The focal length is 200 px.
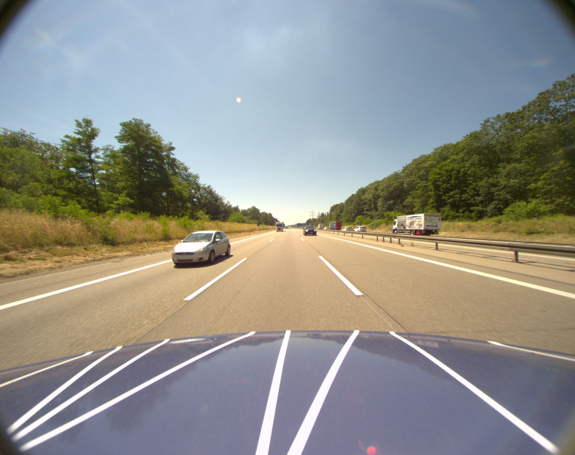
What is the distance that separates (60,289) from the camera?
6.22 metres

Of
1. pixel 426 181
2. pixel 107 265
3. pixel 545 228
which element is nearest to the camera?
pixel 107 265

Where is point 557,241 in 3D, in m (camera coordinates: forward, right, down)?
(20.62, 27.42, 1.21)

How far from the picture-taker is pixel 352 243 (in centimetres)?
1771

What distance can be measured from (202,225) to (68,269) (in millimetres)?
20612

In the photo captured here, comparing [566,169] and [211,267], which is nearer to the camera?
[211,267]

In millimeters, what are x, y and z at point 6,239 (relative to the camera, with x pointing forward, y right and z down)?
(9101, -12719, 448)

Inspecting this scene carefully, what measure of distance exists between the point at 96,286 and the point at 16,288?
234 centimetres

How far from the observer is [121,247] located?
14094mm

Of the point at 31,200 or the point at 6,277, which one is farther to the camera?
the point at 31,200

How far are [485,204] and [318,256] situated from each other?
55.8 m

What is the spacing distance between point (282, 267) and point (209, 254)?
3.25m

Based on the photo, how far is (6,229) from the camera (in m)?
9.32

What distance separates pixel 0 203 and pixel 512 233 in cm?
5502

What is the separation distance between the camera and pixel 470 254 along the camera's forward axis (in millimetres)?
10390

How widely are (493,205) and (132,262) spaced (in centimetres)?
5839

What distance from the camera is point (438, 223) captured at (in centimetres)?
2813

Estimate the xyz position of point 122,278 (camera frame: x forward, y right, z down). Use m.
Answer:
(7.62, -6.28, 1.84)

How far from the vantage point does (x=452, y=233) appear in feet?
115

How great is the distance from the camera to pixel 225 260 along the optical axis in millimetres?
10672

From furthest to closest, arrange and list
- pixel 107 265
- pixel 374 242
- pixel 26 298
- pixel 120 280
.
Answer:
pixel 374 242, pixel 107 265, pixel 120 280, pixel 26 298

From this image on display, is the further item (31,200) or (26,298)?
(31,200)

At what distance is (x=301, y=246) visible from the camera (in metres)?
16.3
